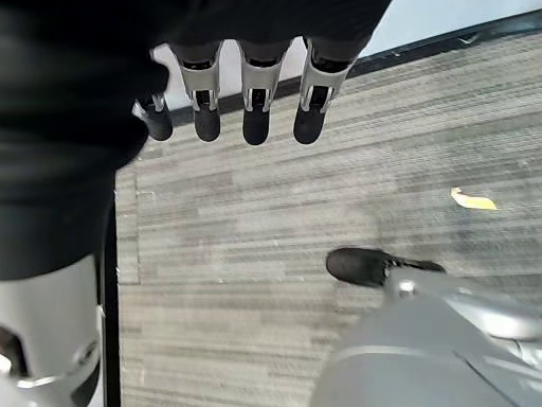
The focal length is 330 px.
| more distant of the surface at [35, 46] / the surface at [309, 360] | The surface at [309, 360]. |
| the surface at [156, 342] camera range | 781 mm. |
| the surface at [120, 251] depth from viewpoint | 841 mm. |
